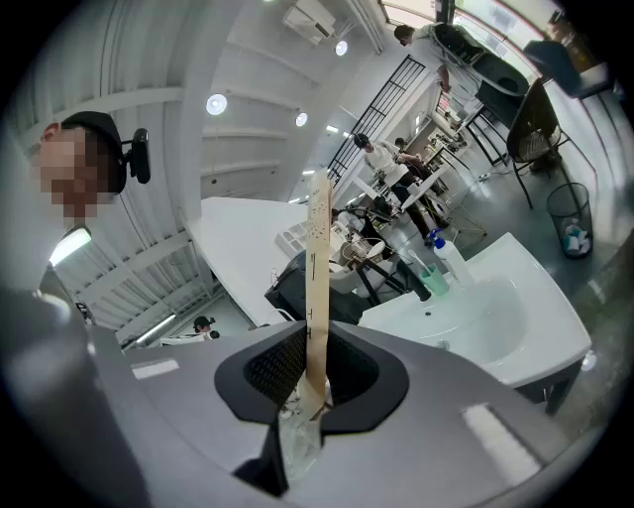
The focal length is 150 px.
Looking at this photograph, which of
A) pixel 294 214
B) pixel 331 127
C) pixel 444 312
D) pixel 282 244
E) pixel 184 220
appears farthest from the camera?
pixel 331 127

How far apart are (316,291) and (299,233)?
10.920ft

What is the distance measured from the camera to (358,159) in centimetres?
488.3

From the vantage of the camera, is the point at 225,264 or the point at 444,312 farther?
the point at 225,264

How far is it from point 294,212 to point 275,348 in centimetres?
412.5

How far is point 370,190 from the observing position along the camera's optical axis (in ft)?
16.182

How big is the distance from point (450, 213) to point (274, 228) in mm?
3210

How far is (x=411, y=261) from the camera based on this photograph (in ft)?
5.644

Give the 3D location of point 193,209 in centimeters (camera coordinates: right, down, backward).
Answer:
(-150.9, -46.1, -147.1)

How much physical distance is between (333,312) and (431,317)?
3.647 feet

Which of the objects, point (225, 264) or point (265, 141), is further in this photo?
point (265, 141)

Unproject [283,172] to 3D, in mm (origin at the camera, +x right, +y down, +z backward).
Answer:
(-1363, -2991, -5450)

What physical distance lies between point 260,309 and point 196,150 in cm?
173.5

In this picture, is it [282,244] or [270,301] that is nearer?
[270,301]

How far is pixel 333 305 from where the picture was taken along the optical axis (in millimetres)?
1381

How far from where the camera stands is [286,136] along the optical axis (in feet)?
14.396

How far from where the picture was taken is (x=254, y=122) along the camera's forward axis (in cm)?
333.7

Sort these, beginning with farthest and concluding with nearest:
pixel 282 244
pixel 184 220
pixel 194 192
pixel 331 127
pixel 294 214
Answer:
pixel 331 127 > pixel 294 214 > pixel 282 244 > pixel 184 220 > pixel 194 192

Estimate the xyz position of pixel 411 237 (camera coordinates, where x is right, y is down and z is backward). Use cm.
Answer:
(155.0, -17.2, -224.9)

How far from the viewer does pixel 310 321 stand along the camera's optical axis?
102mm

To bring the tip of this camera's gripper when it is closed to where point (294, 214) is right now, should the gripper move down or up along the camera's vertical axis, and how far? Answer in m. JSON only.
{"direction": "up", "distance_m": 0.954}

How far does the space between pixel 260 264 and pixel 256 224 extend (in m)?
0.997

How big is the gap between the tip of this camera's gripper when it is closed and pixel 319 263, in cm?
4.3

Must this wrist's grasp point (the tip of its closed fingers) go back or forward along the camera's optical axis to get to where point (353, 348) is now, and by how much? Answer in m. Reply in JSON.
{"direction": "back", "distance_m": 0.031}

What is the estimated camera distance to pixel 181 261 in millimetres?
2263

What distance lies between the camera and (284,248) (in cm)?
307.0

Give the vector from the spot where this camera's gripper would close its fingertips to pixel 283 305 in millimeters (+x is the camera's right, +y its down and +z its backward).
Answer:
(-402, 622, -1572)
